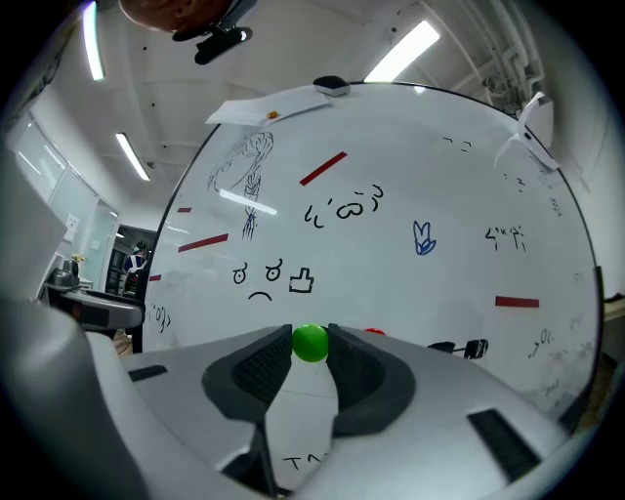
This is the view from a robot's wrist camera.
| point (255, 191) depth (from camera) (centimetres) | 20 |
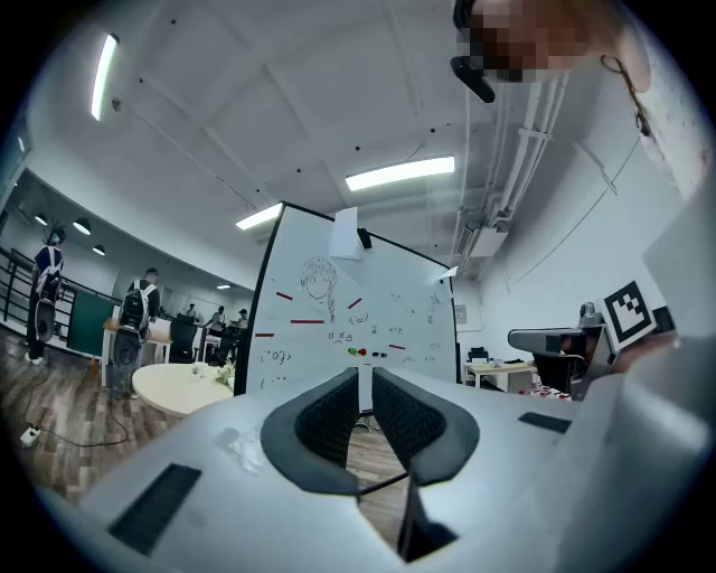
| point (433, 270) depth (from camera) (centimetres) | 112 |
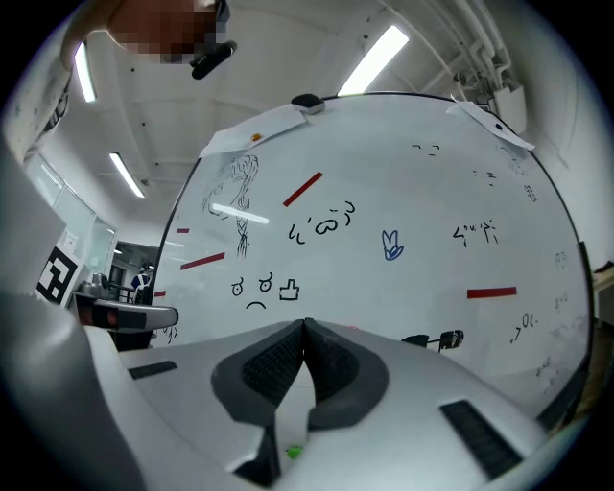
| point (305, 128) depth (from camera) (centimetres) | 29 |
